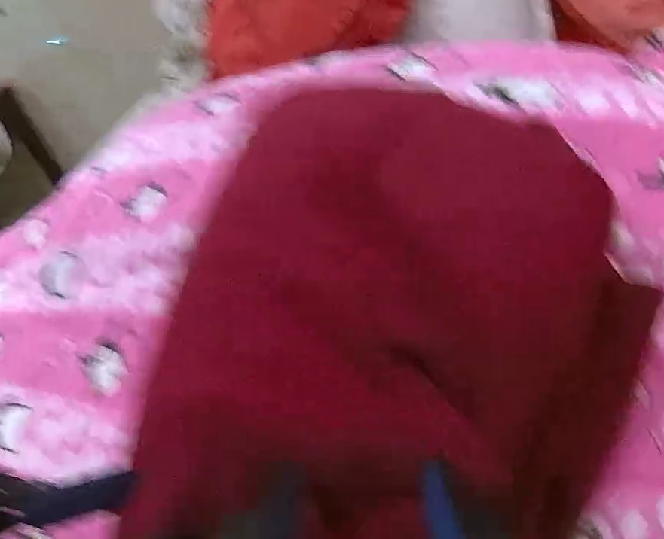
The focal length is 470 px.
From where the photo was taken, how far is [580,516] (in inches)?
5.10

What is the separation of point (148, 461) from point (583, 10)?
79.2cm

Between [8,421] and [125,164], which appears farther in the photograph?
[125,164]

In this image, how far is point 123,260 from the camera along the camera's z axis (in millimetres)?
335

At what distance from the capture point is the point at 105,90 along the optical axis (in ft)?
4.629

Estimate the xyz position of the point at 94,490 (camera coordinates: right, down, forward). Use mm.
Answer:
(-104, 89, 164)

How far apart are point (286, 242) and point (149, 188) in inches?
9.22

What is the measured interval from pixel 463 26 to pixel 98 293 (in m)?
0.585

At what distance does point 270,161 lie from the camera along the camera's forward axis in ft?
0.671

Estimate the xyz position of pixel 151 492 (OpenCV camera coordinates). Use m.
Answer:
(-0.077, 0.089, 0.167)

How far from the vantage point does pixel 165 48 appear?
93.4cm

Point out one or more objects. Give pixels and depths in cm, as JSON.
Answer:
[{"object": "garment", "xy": [384, 349], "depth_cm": 15.2}]

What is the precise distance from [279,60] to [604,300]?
62.8 cm

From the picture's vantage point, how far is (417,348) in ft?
0.488

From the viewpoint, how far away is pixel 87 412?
0.276 metres

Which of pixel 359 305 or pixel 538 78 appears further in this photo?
pixel 538 78

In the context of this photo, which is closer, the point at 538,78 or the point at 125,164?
the point at 538,78

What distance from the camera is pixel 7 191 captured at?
1799 mm
